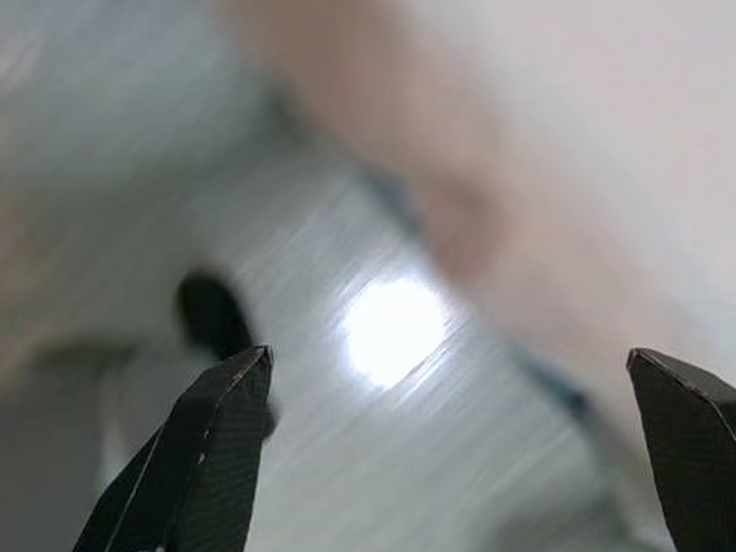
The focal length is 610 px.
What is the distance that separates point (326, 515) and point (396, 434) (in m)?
0.116

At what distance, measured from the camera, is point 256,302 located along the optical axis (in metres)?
0.636

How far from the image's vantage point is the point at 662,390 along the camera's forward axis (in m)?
0.097

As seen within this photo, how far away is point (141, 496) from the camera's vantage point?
0.074 m

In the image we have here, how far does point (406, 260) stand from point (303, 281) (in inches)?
4.29

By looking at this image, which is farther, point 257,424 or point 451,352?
point 451,352

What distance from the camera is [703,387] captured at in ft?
0.281

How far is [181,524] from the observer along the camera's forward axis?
0.071 metres

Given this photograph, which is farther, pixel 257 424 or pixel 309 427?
pixel 309 427

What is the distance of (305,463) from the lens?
2.118 ft

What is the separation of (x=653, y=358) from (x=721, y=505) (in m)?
0.031

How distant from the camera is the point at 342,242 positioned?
629 millimetres

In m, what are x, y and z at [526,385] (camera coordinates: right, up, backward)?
(0.169, -0.117, -0.635)

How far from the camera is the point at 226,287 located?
0.636 m

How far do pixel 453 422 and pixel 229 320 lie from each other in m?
0.259

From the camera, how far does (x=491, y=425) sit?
637 mm

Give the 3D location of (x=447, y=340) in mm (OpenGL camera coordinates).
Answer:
(84, -69, -634)

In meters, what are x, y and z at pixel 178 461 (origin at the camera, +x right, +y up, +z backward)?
(-0.024, -0.024, -0.078)

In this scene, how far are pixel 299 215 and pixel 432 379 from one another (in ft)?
0.724

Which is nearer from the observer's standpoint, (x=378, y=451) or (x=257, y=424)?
(x=257, y=424)

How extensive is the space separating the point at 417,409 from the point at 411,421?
0.014m
